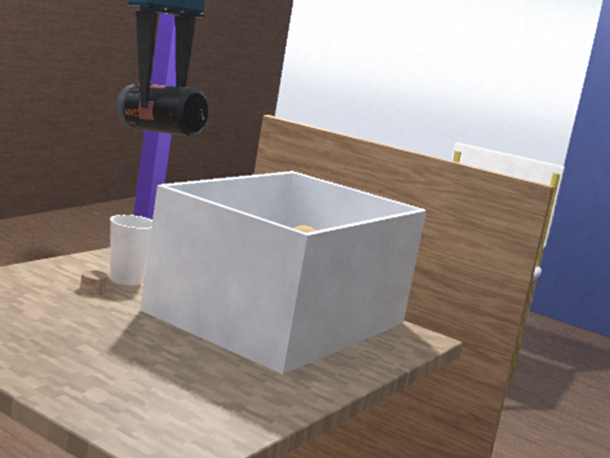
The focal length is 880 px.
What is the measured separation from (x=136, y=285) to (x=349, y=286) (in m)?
0.42

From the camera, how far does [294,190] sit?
5.815 ft

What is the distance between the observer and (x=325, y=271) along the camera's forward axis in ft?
4.49

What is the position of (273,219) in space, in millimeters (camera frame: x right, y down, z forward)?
(-63, -19, 1753)

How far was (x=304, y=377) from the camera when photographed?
1352 millimetres

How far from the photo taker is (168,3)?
114.0cm

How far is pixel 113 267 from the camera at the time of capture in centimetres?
160.5

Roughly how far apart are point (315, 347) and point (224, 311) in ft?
0.51

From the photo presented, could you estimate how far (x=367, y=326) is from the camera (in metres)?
1.55

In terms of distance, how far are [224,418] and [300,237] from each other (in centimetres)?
28.8

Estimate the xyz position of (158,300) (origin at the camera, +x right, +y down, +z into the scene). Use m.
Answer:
(-0.245, 0.120, 1.472)

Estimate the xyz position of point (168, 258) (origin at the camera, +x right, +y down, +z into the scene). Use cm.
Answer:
(-22.5, 4.8, 144.9)

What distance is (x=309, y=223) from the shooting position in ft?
5.78

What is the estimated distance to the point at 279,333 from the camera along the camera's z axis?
4.403ft

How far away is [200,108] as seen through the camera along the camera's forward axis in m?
1.16
